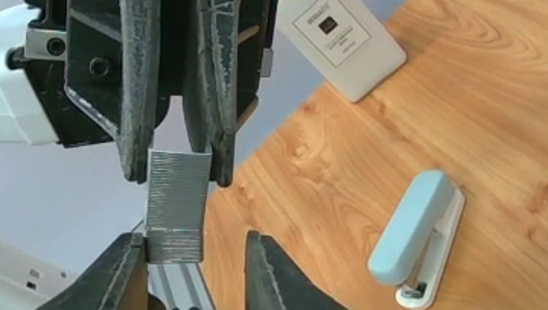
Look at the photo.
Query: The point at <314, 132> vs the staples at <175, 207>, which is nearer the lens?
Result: staples at <175, 207>
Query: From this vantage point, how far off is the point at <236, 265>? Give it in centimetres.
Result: 68
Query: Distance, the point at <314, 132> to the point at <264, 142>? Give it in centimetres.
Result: 8
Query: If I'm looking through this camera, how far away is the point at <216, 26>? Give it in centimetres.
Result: 15
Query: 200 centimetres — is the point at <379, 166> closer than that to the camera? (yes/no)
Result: Yes
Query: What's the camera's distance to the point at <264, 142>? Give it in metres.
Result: 0.78
